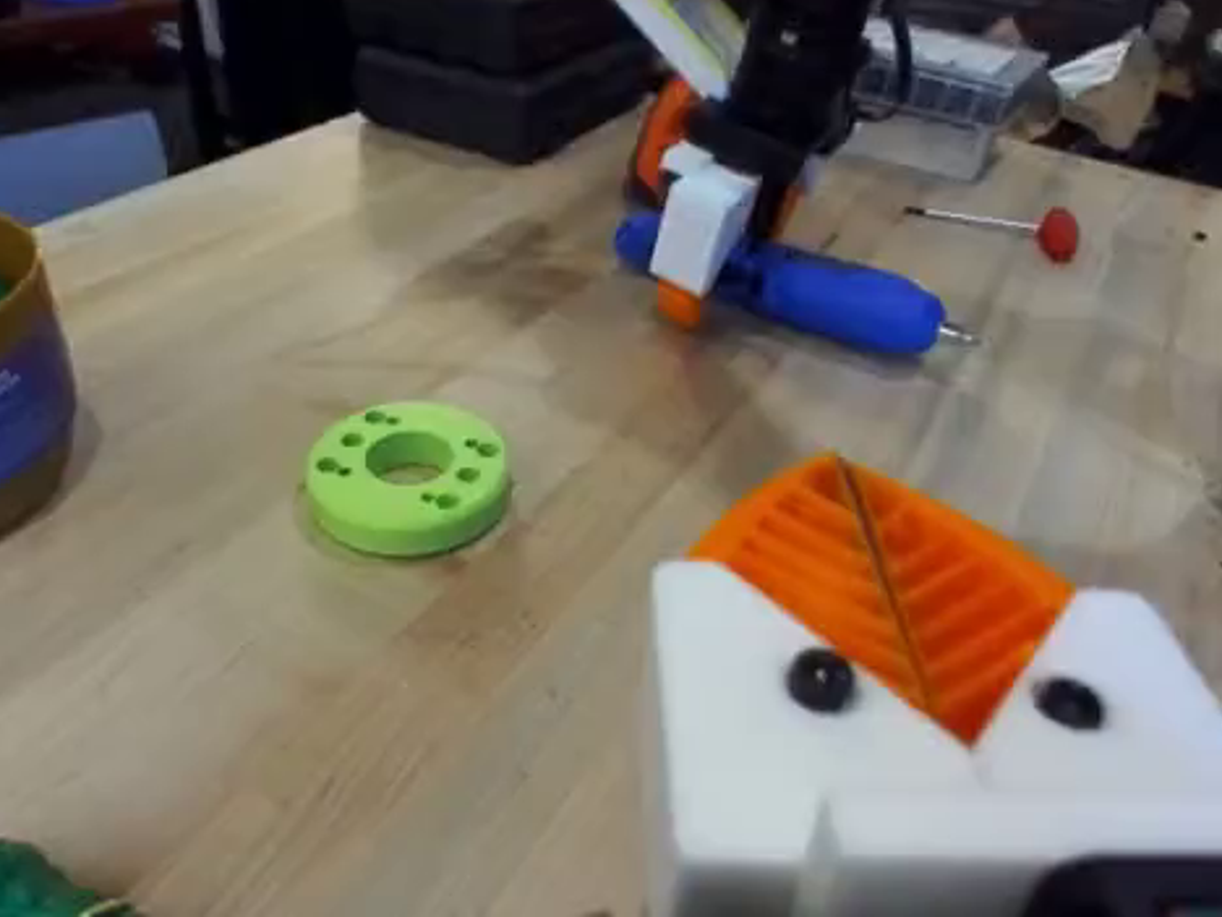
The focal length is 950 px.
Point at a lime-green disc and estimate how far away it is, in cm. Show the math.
Location: (403, 474)
Edges: (306, 479), (507, 479)
Size in the image = 507 − 306 = 201 px
Actual size ≈ 8.5 cm
Depth = focal length × actual size ÷ size in the image = 950 × 8.5 ÷ 201 = 40.2 cm
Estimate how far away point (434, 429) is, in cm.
43.4
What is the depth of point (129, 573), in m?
0.380
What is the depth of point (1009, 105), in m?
0.765
